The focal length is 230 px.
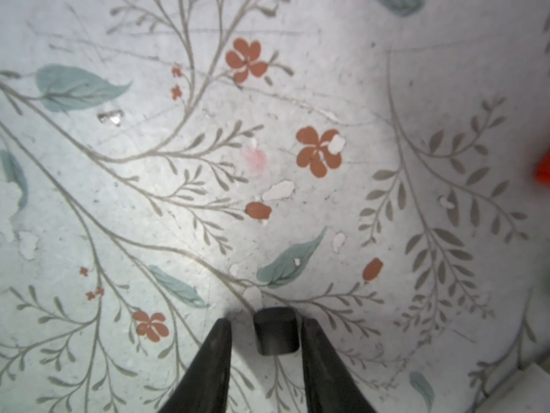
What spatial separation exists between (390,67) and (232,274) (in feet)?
0.287

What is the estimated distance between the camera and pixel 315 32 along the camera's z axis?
0.236ft

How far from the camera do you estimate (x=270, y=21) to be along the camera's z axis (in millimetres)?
71

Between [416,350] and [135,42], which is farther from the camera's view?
[416,350]

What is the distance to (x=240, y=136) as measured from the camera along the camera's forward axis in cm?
7.9

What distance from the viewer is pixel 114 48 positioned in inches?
2.82

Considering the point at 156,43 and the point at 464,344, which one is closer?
the point at 156,43

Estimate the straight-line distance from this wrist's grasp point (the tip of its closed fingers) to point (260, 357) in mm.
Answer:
14

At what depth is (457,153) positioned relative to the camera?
8.2 centimetres

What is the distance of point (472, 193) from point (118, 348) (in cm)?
15.5

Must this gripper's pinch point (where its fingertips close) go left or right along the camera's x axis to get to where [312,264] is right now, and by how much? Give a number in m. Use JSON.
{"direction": "right", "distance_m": 0.018}

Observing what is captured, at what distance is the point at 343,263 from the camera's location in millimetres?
91

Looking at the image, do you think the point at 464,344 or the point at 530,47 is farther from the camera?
the point at 464,344

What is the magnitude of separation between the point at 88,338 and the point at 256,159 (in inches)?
4.14

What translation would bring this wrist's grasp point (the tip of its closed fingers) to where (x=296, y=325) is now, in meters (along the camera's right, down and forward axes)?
(0.012, -0.004, -0.002)

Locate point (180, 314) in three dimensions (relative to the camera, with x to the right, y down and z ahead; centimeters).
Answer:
(-4.0, 4.2, 9.7)

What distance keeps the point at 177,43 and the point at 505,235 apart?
132mm

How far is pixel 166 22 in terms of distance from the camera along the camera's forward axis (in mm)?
70

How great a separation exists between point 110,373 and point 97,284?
43 millimetres

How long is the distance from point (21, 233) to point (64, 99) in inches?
2.10

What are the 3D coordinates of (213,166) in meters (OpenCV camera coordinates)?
(-0.022, -0.013, 0.081)

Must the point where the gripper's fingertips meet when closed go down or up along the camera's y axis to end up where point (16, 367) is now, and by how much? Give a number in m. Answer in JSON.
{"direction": "down", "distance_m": 0.021}

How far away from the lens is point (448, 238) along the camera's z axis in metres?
0.089

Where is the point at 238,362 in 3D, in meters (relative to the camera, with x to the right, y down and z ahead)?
(-0.016, 0.064, 0.103)

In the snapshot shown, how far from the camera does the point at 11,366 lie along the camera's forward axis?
0.103m
